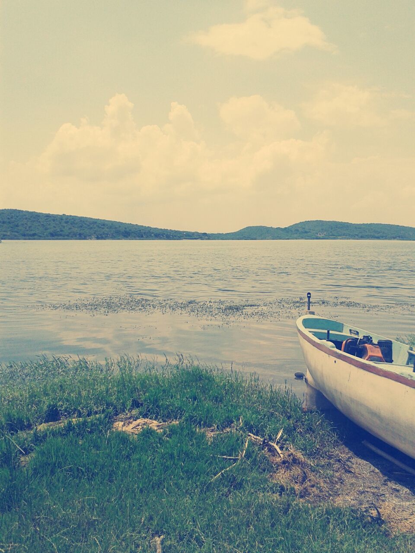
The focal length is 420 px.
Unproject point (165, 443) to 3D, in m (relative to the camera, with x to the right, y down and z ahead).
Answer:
(-0.69, 2.75, 6.87)

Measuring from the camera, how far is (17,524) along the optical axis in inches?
194

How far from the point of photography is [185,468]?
20.6ft

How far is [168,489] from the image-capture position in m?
5.81

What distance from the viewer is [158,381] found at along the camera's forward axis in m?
9.80

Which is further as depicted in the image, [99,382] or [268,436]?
[99,382]

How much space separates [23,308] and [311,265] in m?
48.2

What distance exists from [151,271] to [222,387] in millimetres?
41202

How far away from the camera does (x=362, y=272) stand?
49625 millimetres

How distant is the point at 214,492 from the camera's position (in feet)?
19.1

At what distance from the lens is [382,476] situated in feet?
23.0

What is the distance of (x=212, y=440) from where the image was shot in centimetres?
727

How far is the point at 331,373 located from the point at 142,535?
220 inches

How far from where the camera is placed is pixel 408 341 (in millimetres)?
15938

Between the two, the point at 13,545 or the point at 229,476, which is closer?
the point at 13,545

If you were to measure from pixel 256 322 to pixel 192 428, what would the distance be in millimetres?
13061

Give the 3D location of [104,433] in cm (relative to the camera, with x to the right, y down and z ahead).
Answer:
(-179, 273, 725)

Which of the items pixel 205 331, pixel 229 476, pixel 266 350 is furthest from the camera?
pixel 205 331

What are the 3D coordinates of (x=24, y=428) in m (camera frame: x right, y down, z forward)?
(-3.38, 2.81, 7.73)

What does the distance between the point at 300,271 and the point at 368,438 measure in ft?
144

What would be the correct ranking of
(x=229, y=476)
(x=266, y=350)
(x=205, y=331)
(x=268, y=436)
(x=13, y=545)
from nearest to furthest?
(x=13, y=545), (x=229, y=476), (x=268, y=436), (x=266, y=350), (x=205, y=331)

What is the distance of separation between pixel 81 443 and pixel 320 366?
565 cm
